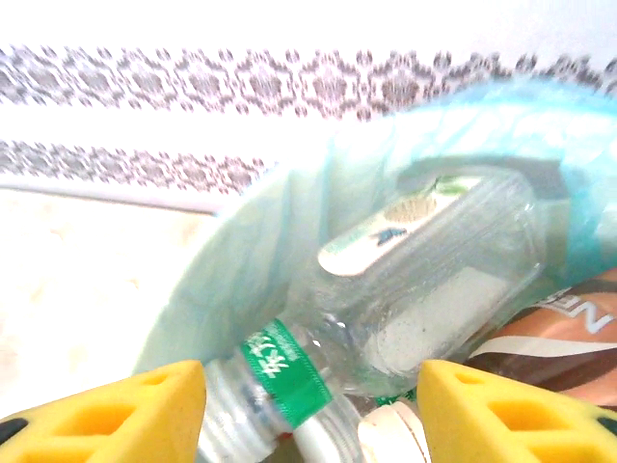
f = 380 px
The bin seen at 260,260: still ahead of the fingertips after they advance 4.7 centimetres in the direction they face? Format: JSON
{"value": true}
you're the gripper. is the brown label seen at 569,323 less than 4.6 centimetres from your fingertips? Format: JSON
{"value": false}
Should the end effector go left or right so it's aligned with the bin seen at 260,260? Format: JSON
{"value": "left"}
